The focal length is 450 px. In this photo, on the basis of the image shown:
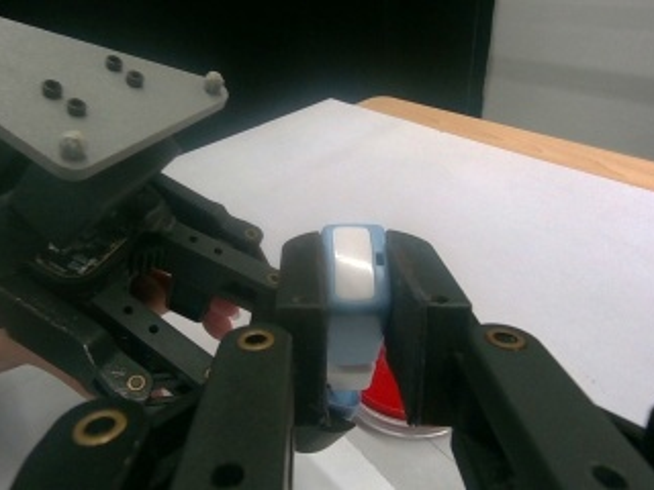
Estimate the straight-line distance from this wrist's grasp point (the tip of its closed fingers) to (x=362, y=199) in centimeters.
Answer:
30.0

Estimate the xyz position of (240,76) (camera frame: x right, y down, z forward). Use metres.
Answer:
(-0.162, -0.315, 0.822)

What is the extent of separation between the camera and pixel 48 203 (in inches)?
4.44

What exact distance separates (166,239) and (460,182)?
1.040 ft

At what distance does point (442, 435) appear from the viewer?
21.7 cm

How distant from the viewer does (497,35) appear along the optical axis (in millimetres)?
1580

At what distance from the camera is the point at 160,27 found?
68.1 centimetres

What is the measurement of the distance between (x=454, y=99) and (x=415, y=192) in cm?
115.8

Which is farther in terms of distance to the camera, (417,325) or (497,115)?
(497,115)

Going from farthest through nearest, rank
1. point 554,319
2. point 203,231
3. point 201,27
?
point 201,27 > point 554,319 > point 203,231

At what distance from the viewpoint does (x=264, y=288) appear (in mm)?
162

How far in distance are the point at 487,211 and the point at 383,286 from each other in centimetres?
30.9

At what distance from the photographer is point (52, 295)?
4.89 inches

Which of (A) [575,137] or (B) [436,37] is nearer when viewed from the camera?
(B) [436,37]

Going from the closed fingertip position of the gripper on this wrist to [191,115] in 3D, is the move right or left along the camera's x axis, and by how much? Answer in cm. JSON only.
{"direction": "left", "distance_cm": 4.3}

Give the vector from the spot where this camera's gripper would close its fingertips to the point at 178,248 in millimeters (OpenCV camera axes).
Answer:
(-59, -5, 46)

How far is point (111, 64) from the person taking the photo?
0.113 metres

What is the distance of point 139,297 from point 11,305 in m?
0.063

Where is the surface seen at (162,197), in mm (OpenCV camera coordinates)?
(-61, -18, 163)

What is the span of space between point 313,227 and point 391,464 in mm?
209

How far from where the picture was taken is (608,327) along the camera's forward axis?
261mm

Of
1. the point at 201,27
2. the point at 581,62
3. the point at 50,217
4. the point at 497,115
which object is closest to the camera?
the point at 50,217

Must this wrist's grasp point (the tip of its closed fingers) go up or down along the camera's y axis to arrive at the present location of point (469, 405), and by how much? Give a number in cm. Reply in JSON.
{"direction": "down", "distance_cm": 1.9}

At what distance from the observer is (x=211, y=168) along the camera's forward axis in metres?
0.490

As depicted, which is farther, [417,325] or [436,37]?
[436,37]

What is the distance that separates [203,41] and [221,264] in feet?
2.311

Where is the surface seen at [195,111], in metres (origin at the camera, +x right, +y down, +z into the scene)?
(-0.037, -0.037, 0.122)
